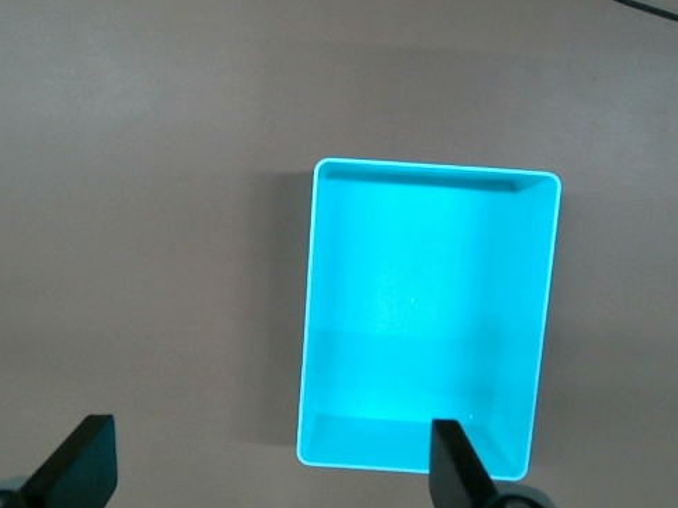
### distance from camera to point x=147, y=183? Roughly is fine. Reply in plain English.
The depth at point x=147, y=183 is 621 millimeters.

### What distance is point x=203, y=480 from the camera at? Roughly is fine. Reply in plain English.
The picture puts point x=203, y=480 at a depth of 672 millimeters.

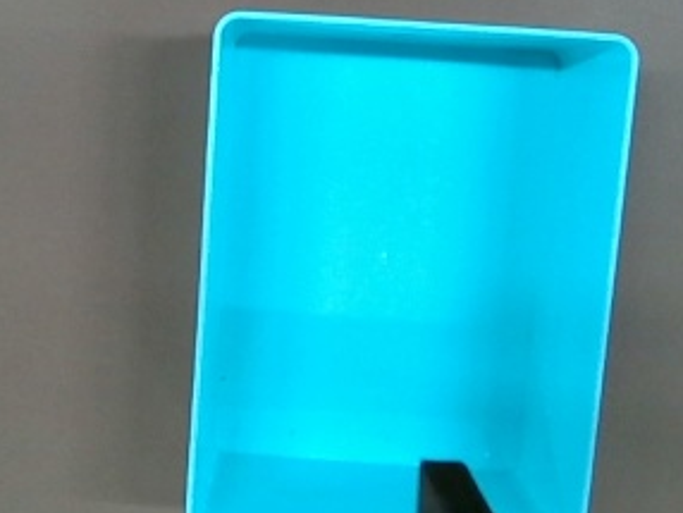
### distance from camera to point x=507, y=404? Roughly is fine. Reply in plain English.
The depth at point x=507, y=404 is 682 millimeters.

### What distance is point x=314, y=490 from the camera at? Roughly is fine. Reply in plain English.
The picture puts point x=314, y=490 at a depth of 640 millimeters.

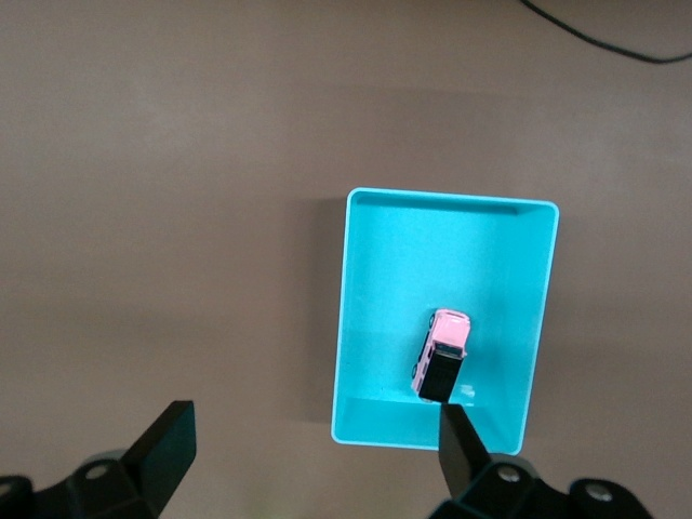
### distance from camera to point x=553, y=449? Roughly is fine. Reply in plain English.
The depth at point x=553, y=449 is 622 millimeters.

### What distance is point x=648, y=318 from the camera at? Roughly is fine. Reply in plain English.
The picture puts point x=648, y=318 at a depth of 586 millimeters.

